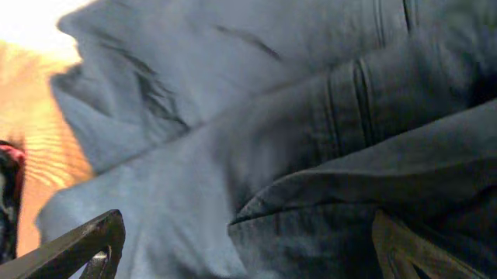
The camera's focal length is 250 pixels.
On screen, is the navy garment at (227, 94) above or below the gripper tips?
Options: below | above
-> above
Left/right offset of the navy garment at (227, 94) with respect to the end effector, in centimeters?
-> left by 1.5 centimeters
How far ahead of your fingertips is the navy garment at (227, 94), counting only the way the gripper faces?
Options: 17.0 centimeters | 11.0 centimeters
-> 11.0 centimeters
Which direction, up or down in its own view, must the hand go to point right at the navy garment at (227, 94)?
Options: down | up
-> up
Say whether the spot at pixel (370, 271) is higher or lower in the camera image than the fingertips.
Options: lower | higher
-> lower
